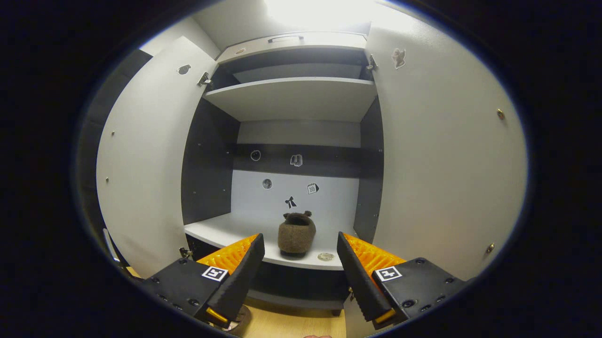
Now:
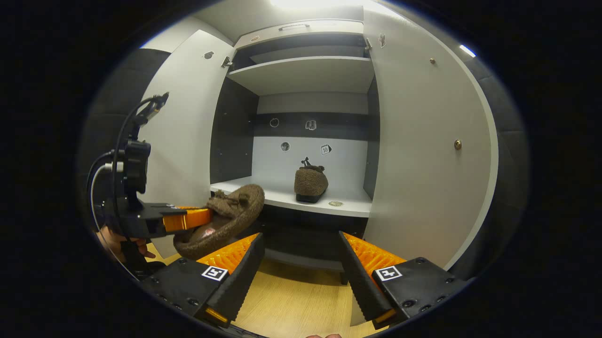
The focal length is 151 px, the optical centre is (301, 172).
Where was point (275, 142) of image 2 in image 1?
[257, 178]
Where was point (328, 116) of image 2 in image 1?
[316, 149]
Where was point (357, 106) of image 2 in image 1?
[349, 138]
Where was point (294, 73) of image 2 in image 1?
[280, 98]
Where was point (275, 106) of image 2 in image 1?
[258, 135]
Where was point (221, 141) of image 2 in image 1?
[193, 176]
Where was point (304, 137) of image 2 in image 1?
[289, 174]
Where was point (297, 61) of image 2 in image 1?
[285, 82]
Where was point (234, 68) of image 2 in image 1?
[213, 87]
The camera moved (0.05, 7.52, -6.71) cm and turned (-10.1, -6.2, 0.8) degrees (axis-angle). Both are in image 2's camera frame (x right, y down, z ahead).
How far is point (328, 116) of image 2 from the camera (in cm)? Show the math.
In image 1: (316, 149)
Lens distortion: too large to triangulate
Depth by eye ≈ 58.6 cm
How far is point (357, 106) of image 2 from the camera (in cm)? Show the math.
In image 1: (349, 138)
Lens distortion: too large to triangulate
Depth by eye ≈ 54.9 cm
